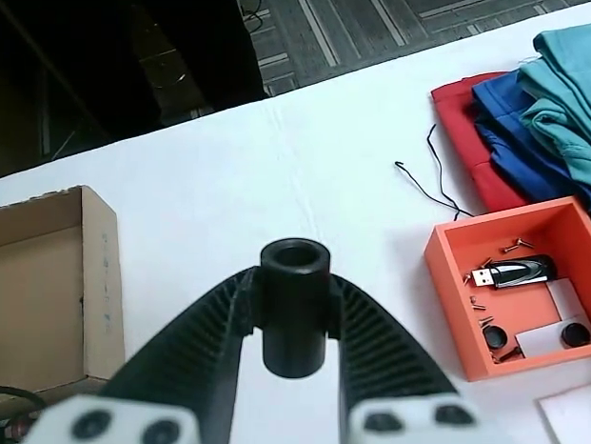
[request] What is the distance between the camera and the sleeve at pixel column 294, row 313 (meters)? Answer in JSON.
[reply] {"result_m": 0.126}
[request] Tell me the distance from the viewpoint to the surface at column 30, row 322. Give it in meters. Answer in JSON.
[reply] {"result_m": 0.357}
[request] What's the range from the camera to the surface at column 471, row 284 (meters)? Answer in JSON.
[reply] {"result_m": 0.319}
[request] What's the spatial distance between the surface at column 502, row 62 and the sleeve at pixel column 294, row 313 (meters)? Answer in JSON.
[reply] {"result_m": 0.384}
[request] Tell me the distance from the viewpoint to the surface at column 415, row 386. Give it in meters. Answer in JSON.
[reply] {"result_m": 0.086}
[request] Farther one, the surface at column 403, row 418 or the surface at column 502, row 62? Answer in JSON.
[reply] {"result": "surface at column 502, row 62"}
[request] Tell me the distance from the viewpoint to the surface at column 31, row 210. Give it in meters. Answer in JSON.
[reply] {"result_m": 0.358}
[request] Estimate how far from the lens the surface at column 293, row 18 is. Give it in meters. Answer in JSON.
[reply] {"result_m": 1.419}
